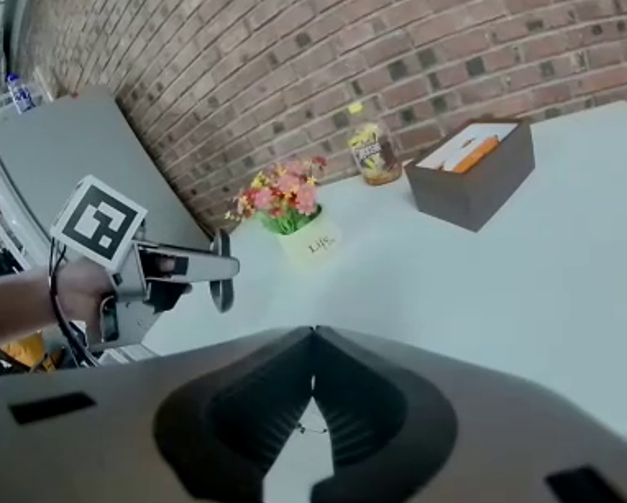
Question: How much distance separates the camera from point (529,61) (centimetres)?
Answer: 34.8 centimetres

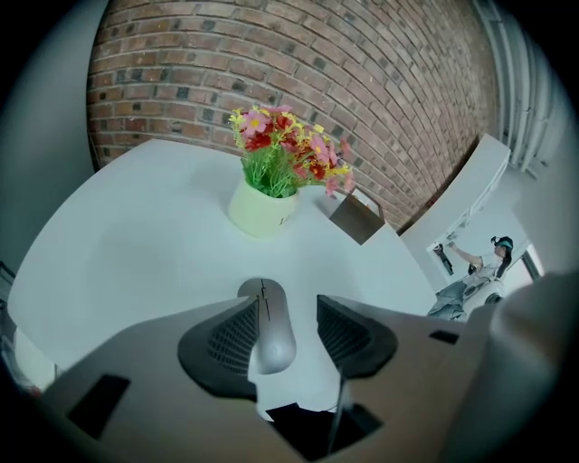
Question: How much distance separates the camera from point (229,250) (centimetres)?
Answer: 19.1 centimetres

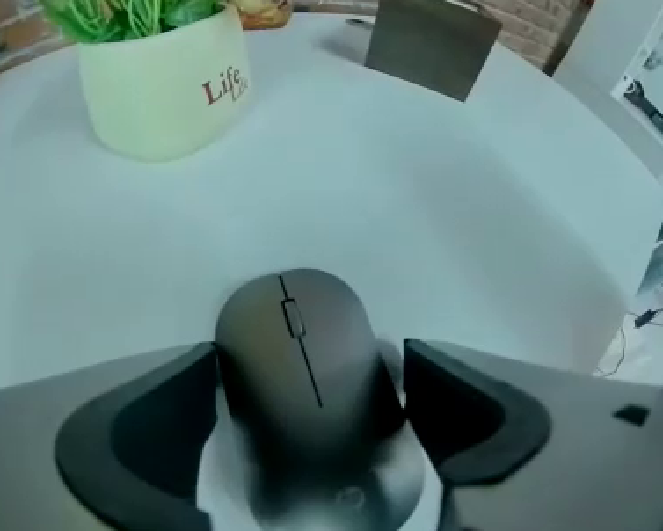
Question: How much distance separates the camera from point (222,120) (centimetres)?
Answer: 15.1 centimetres

